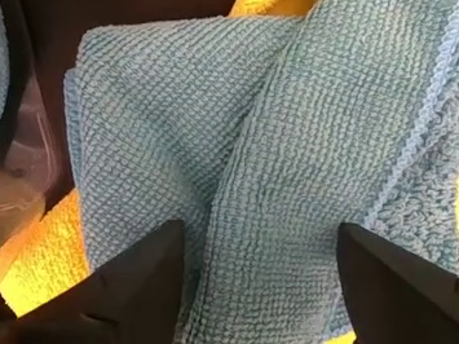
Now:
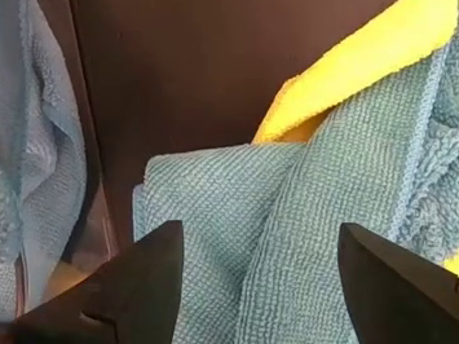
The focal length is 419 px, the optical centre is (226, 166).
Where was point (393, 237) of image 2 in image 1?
[412, 148]
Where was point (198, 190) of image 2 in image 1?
[152, 77]
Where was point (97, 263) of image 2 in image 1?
[34, 166]
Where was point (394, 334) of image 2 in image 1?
on the gripper
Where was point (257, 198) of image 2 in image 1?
[233, 91]
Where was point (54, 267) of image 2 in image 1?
out of view
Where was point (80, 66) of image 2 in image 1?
out of view
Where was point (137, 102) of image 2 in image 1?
out of view
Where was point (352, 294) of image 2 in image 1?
on the gripper
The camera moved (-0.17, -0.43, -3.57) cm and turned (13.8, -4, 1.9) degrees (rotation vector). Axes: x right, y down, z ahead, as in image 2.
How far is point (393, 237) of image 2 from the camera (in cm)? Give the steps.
In image 1: (412, 148)
Lens distortion: small
With the camera's turn undone = (412, 148) rotated by (-13.8, 4, -1.9) degrees = (453, 244)
Shift in x = 453 − 393 = 60 px
Pixels from centre = 453 − 226 = 227 px
Depth = (focal length × move right − pixels from centre × move ahead) / shift = (419 × (-0.17) − 227 × (-3.57)) / 60 = (-71.23 − (-810.39)) / 60 = 739.16 / 60 = 12.3 cm
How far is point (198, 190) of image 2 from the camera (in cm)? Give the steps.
In image 1: (152, 77)
Lens distortion: small
With the camera's turn undone = (152, 77) rotated by (-13.8, 4, -1.9) degrees = (182, 182)
Shift in x = 182 − 198 = -16 px
Pixels from centre = 182 − 226 = -44 px
Depth = (focal length × move right − pixels from centre × move ahead) / shift = (419 × (-0.17) − (-44) × (-3.57)) / (-16) = (-71.23 − 157.08) / (-16) = -228.31 / (-16) = 14.3 cm
